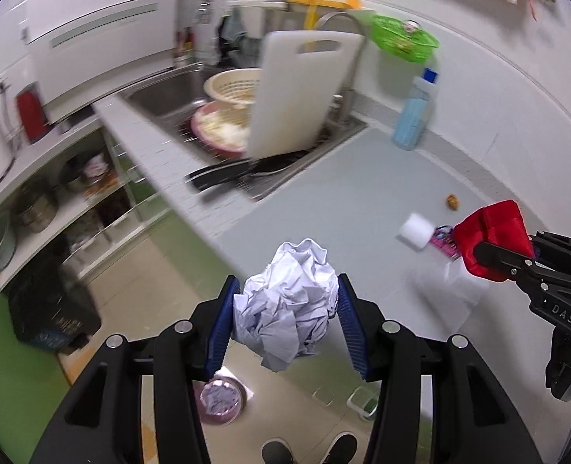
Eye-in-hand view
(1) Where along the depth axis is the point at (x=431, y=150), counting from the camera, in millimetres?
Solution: Roughly 517 millimetres.
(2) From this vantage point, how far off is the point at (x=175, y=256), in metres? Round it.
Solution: The point at (x=175, y=256) sits about 1.19 metres away.
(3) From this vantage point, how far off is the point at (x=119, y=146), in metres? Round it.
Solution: 0.45 metres from the camera.
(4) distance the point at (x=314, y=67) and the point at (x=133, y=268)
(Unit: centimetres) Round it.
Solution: Roughly 127 centimetres in a straight line.
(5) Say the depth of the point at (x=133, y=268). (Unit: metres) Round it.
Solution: It's about 1.11 metres away.
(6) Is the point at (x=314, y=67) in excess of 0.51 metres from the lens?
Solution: No.
